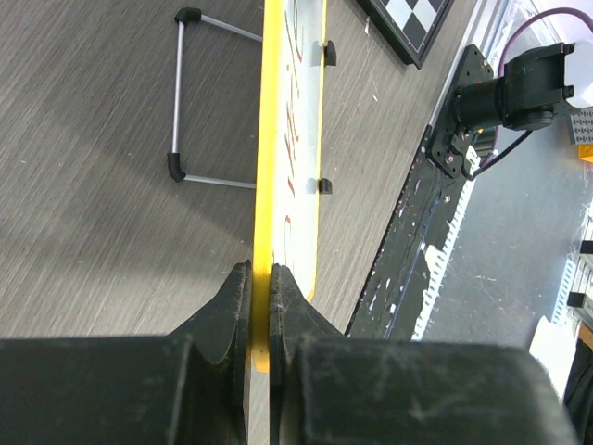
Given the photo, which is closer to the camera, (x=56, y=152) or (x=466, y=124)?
(x=56, y=152)

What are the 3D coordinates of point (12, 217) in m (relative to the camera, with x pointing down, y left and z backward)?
(-0.004, 0.208, -0.276)

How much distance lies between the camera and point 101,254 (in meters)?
0.312

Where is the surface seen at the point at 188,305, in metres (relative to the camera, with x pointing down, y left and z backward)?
(0.075, 0.099, -0.357)

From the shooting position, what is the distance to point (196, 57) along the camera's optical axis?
36.1 centimetres

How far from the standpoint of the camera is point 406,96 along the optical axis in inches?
21.01

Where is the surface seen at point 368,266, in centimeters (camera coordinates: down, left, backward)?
(5.3, -8.6, -49.4)

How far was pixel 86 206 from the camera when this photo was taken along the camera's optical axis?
0.306 metres

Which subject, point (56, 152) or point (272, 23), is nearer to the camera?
point (272, 23)

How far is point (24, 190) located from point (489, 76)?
2.102ft

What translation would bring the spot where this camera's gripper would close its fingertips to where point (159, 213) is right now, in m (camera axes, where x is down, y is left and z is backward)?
(-0.026, 0.105, -0.193)

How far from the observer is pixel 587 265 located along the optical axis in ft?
2.810

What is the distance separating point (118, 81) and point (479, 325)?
59.7 cm

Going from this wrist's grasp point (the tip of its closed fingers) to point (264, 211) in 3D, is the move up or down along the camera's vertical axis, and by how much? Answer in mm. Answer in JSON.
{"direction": "up", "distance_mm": 22}

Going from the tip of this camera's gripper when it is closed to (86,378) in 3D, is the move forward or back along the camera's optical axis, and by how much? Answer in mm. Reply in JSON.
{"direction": "back", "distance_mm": 118}

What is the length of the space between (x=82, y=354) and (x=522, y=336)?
81.3 cm

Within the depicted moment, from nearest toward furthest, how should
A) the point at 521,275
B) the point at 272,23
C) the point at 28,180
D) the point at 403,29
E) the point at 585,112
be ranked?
1. the point at 272,23
2. the point at 28,180
3. the point at 403,29
4. the point at 521,275
5. the point at 585,112

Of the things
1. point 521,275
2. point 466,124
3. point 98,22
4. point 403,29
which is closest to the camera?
point 98,22

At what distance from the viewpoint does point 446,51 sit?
23.04 inches

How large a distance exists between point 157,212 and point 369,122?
0.282 metres

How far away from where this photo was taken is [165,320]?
0.344m

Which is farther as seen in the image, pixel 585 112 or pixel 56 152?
pixel 585 112

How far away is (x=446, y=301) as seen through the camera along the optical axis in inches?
22.93

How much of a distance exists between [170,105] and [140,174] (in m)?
0.068

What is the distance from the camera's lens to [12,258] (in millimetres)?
276

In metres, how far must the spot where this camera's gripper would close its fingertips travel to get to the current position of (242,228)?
0.245

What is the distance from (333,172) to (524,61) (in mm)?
267
